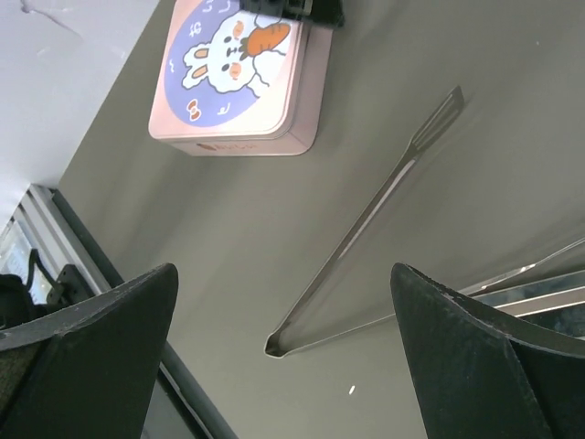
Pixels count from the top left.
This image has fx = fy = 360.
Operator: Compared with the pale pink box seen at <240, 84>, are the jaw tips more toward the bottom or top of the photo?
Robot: bottom
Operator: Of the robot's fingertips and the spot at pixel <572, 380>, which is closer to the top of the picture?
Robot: the robot's fingertips
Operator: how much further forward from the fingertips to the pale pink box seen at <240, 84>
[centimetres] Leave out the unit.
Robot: 23.7
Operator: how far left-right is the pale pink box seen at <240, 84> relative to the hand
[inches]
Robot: 1.7 left
